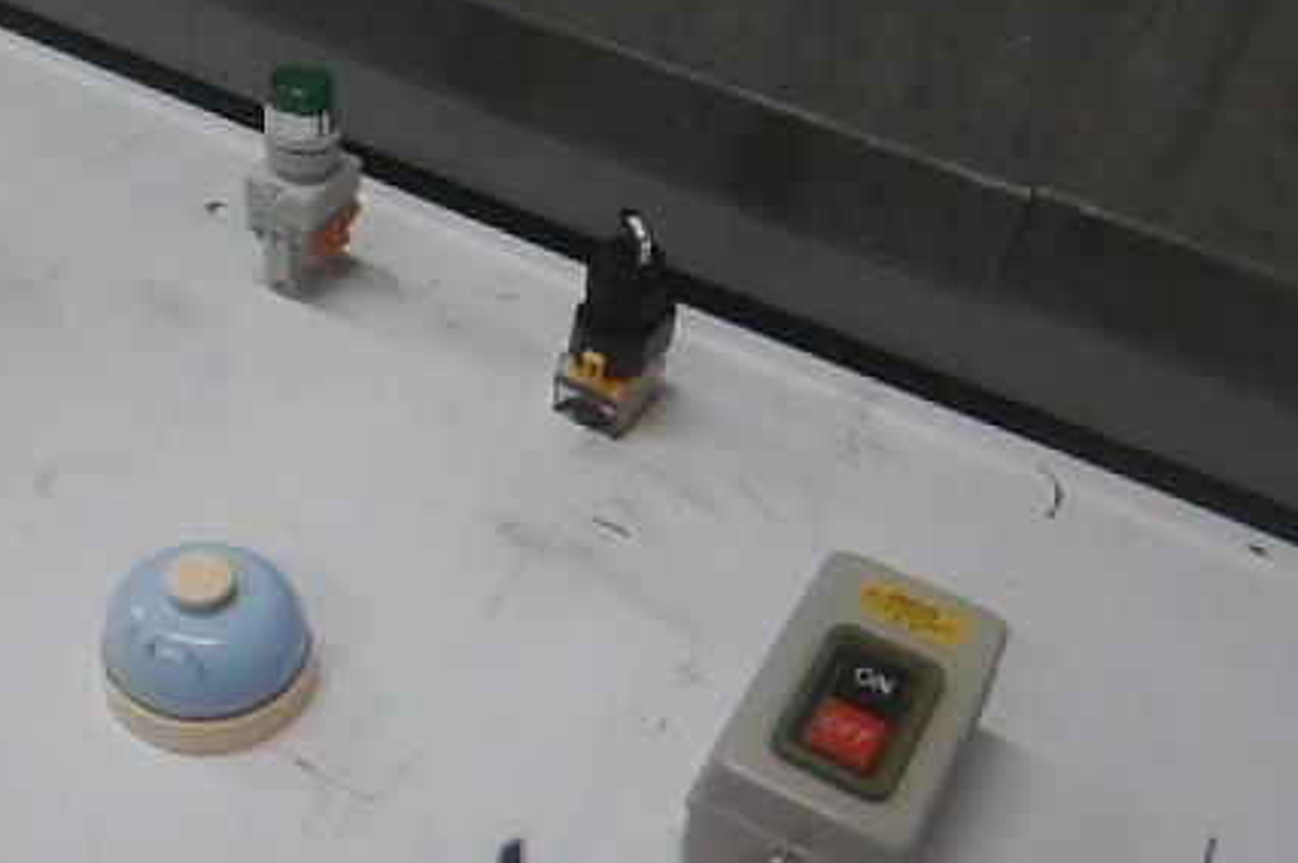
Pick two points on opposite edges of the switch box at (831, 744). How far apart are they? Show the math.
Real span ≈ 5.5 cm
Endpoints: (740, 699), (941, 800)
Apparent span = sqrt((941 - 740)^2 + (800 - 699)^2) = 225 px
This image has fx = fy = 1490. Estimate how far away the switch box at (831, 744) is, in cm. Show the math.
Depth = focal length * real span / apparent span = 1490 * 5.5 / 225 = 36.4 cm
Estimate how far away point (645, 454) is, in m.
0.534
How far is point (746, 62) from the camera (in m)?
0.535
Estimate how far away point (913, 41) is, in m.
0.557
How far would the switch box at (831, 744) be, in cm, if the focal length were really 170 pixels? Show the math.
Depth = focal length * real span / apparent span = 170 * 5.5 / 225 = 4.2 cm
